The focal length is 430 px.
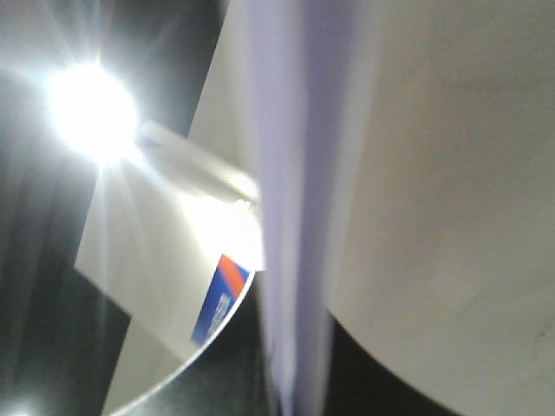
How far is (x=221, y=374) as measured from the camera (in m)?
0.065

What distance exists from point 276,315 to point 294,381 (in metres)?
0.020

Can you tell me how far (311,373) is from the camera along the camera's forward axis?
0.231 ft

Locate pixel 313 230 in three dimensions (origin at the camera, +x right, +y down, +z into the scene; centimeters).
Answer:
(1.4, 1.4, 16.5)

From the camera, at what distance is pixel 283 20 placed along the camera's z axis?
159 millimetres

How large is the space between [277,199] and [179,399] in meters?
0.041

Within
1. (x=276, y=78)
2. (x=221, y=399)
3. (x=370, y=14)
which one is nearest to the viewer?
(x=221, y=399)

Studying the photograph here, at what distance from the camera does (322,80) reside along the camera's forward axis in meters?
0.165

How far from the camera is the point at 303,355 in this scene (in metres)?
0.076

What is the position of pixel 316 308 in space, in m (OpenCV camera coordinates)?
(0.009, 0.025, 0.093)

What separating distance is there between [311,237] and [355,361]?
0.268 ft

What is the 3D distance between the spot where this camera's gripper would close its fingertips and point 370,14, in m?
0.239

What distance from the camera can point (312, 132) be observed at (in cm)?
14.7

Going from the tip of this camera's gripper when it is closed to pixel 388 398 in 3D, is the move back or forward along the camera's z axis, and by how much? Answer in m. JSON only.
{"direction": "back", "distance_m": 0.058}

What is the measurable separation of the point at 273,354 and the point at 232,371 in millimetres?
24

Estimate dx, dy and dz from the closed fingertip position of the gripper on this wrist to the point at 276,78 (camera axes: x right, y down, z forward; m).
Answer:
(0.000, -0.078, 0.059)

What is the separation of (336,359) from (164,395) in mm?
30

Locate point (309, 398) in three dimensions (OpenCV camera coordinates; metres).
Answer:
(0.005, 0.029, 0.062)

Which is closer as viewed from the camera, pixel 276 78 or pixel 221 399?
pixel 221 399

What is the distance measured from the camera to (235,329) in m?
0.074

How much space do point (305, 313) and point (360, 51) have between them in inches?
9.81

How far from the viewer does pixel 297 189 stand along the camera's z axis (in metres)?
0.126

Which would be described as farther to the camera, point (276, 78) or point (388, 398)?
point (276, 78)

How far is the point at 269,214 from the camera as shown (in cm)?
8.0

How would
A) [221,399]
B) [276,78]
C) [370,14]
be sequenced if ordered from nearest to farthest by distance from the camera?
[221,399] → [276,78] → [370,14]

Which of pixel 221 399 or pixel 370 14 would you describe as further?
pixel 370 14
